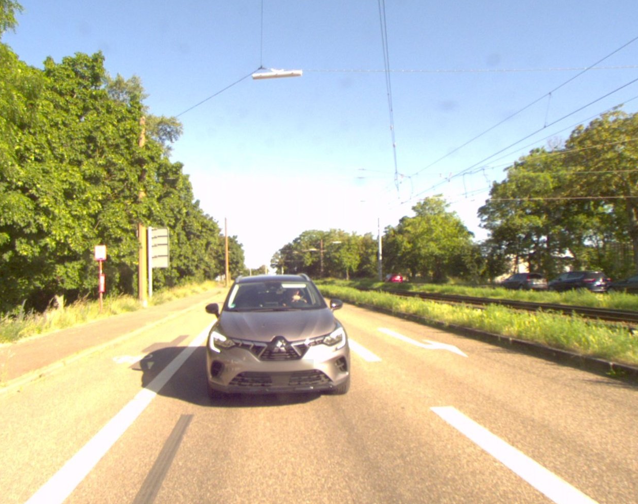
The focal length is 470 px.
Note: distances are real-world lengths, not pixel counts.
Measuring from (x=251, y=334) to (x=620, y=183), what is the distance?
39.1m

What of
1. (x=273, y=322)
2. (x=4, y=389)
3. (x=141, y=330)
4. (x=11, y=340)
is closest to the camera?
(x=273, y=322)

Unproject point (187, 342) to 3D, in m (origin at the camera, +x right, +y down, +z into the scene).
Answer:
(-3.56, 2.41, 11.85)

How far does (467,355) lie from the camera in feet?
31.4

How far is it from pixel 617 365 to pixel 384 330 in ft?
22.3

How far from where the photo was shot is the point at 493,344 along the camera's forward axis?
10.3m

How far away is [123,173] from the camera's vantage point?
72.0 feet

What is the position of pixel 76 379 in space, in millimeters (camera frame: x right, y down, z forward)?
(-4383, 2280, 7695)

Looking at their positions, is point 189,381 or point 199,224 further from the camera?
point 199,224

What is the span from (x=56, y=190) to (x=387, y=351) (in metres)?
9.35

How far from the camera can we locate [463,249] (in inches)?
2608

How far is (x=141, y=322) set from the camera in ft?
55.3

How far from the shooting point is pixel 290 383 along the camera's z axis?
510 centimetres

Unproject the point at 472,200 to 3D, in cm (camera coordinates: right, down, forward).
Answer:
(853, -289, 2860)

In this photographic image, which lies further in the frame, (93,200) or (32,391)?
(93,200)

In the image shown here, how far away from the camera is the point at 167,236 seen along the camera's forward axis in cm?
2938

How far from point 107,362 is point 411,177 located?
20.7m

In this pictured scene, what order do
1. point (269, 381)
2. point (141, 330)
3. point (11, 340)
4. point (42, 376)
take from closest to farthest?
1. point (269, 381)
2. point (42, 376)
3. point (11, 340)
4. point (141, 330)

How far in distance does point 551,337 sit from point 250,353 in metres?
5.97

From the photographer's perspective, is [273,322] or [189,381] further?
[189,381]

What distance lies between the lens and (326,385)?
5.28m

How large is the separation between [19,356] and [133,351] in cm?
247

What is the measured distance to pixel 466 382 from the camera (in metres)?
7.33
